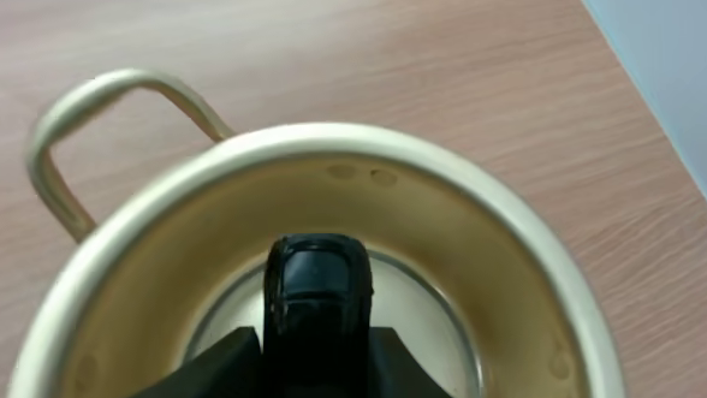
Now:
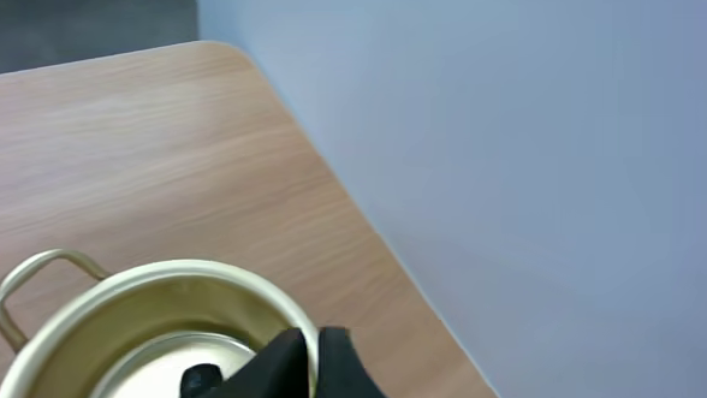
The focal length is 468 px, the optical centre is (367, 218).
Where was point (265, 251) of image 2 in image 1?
[482, 137]
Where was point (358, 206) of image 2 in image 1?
[636, 82]
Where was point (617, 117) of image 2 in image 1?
out of view
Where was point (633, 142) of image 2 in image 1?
out of view
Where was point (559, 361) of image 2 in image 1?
out of view
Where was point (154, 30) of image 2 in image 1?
out of view
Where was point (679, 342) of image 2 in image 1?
out of view
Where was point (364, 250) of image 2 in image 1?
[643, 158]
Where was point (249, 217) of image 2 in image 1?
[461, 78]
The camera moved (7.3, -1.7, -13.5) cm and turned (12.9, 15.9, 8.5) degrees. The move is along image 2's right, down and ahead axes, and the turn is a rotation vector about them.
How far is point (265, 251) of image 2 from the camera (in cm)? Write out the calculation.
In image 1: (482, 137)
Lens distortion: small
Corrected for the turn = (482, 137) rotated by (-12.9, -15.9, -8.5) degrees = (344, 238)
Disparity in x = 344 - 265 = 79 px
Pixels from centre = 344 - 367 = -23 px
Depth = (focal length * move right - pixels from centre * move ahead) / disparity = (468 * 7.3 - (-23) * (-13.5)) / 79 = (3416.4 - 310.5) / 79 = 3105.9 / 79 = 39.3 cm
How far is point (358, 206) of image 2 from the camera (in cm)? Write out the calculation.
In image 1: (636, 82)
Lens distortion: small
Corrected for the turn = (636, 82) rotated by (-12.9, -15.9, -8.5) degrees = (464, 175)
Disparity in x = 464 - 358 = 106 px
Pixels from centre = 464 - 367 = 97 px
Depth = (focal length * move right - pixels from centre * move ahead) / disparity = (468 * 7.3 - 97 * (-13.5)) / 106 = (3416.4 - (-1309.5)) / 106 = 4725.9 / 106 = 44.6 cm
